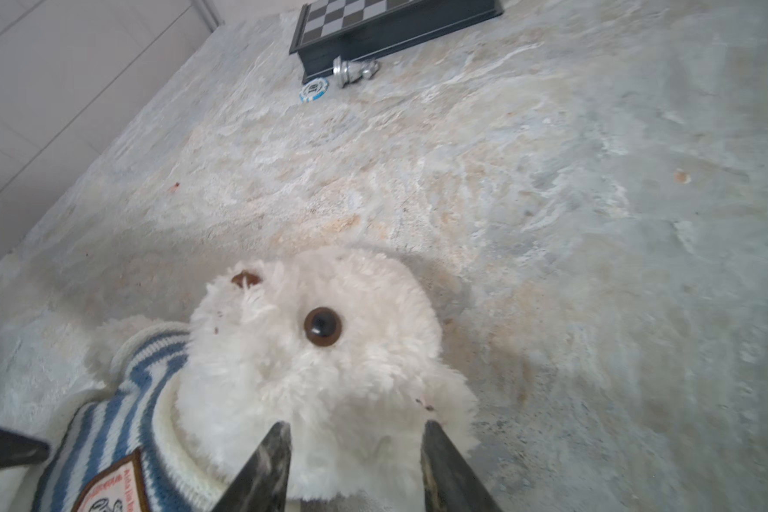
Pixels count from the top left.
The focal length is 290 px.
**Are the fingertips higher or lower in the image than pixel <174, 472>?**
Higher

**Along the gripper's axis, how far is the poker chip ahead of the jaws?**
38.2 cm

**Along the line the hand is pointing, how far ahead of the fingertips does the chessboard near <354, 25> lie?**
37.0 cm

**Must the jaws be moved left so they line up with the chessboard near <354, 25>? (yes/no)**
No

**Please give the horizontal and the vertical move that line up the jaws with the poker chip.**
Left: 4.2 cm, up: 11.7 cm

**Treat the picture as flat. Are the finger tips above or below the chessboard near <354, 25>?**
Below

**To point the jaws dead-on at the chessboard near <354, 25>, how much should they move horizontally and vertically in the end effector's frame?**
Right: 1.1 cm, up: 17.6 cm

